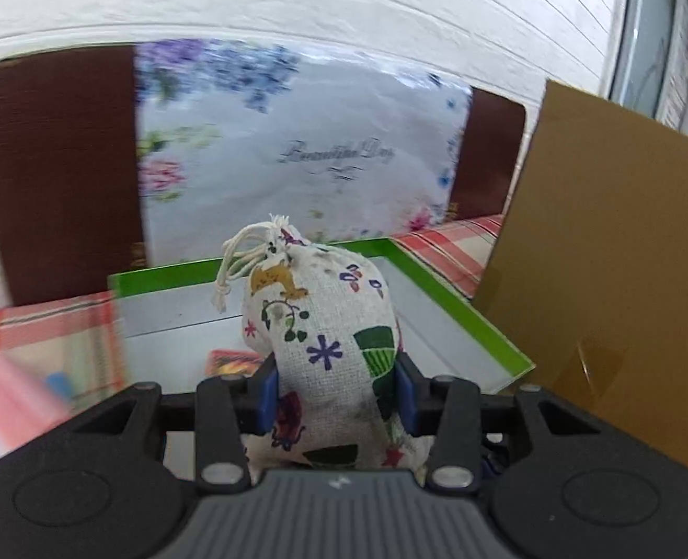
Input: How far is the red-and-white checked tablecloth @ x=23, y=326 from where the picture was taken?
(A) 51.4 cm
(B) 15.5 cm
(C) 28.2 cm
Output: C
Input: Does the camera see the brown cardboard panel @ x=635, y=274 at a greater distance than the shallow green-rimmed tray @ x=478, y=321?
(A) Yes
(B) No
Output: B
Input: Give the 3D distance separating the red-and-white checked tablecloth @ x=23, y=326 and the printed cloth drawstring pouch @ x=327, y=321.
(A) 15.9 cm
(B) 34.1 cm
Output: B
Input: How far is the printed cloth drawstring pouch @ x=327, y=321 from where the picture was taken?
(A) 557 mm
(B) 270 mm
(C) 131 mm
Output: C
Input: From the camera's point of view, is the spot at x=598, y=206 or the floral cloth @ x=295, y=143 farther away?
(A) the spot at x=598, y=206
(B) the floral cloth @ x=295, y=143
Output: B
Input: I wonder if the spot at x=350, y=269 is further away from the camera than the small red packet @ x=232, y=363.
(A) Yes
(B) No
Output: B
